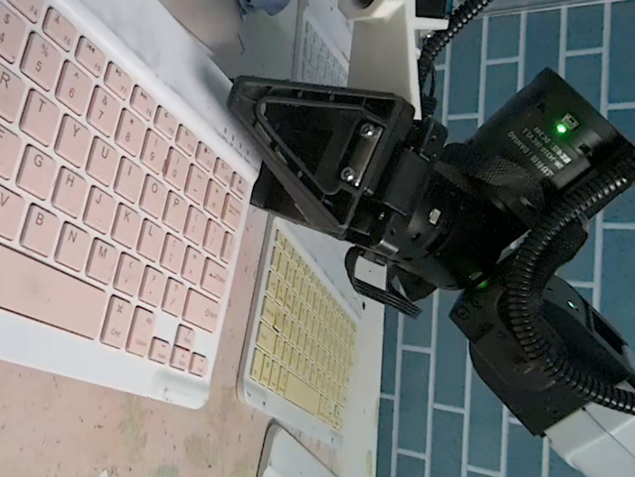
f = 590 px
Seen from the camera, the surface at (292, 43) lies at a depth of 44.1 cm.
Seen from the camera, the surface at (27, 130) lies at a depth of 18.8 cm.
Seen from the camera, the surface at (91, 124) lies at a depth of 22.0 cm.
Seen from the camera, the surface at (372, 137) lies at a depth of 25.9 cm.
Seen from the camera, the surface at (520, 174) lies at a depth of 31.6 cm.
